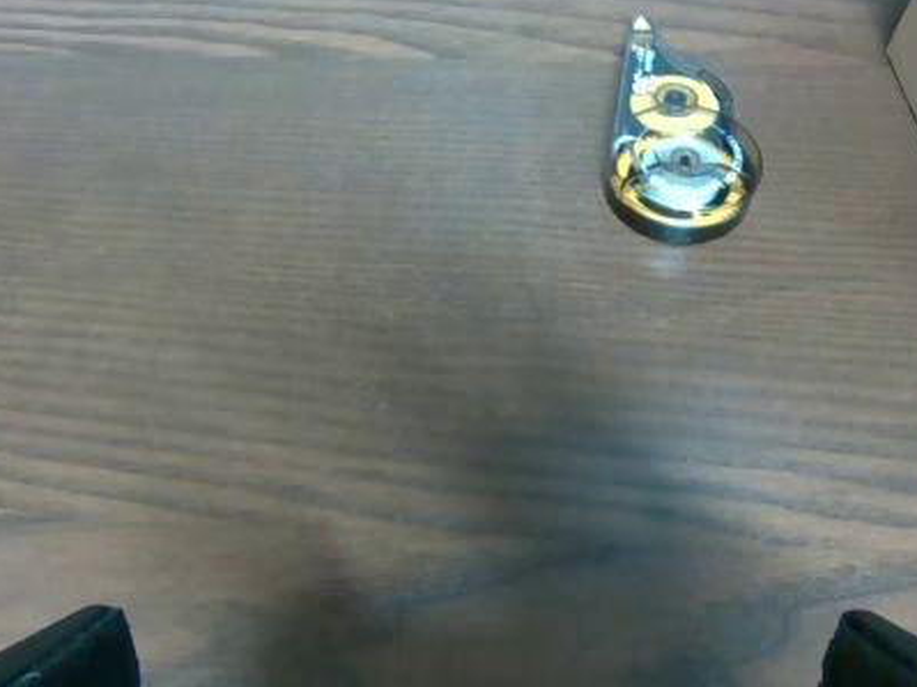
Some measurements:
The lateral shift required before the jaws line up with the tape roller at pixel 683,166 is 2.5 in right.
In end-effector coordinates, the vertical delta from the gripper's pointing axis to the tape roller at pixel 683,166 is 1.2 in up.
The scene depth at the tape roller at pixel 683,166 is 9.0 in.
